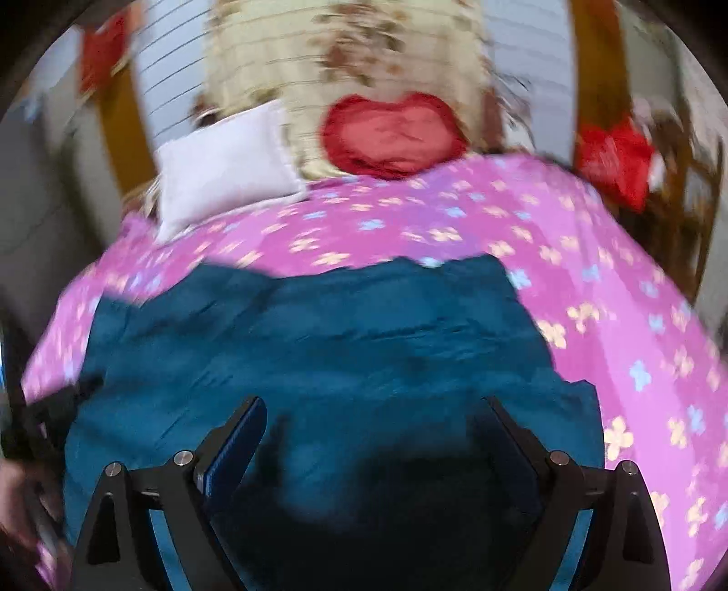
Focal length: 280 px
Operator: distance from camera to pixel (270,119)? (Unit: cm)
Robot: I'd estimate 62.9 cm.
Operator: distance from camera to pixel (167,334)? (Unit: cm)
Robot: I'd estimate 17.4 cm.
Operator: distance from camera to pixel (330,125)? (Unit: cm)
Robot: I'd estimate 72.1 cm.
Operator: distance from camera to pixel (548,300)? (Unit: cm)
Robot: I'd estimate 28.6 cm.
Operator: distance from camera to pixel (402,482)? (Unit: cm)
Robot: I'd estimate 10.9 cm.
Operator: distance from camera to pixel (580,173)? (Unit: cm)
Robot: I'd estimate 76.0 cm.
